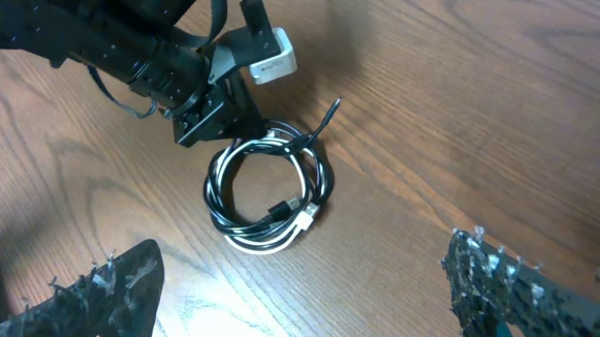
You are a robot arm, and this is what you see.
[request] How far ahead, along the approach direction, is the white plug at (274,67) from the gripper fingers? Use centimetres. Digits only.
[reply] 22.3
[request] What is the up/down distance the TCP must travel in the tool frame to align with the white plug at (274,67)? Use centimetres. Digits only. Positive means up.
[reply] +1.5
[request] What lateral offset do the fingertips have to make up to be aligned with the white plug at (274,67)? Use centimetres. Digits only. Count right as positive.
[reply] -2.0
